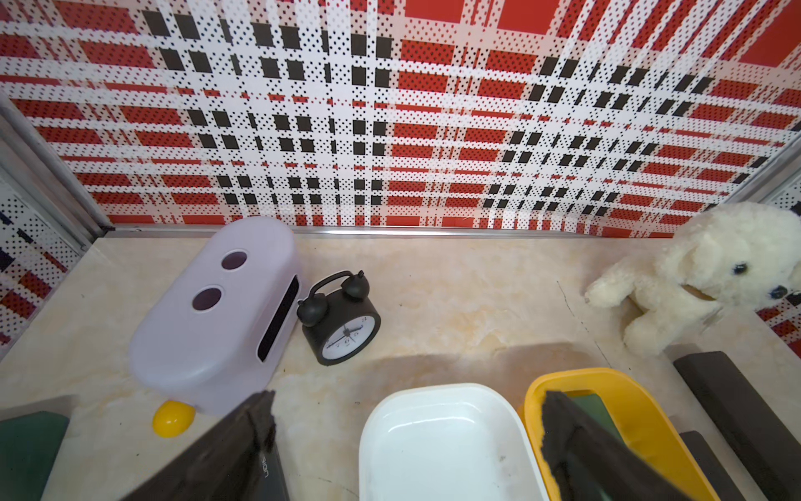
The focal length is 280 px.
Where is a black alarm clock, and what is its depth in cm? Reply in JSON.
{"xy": [340, 319], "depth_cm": 31.2}
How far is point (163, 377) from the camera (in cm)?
23.7
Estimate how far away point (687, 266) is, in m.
0.34
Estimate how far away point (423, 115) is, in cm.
42.0
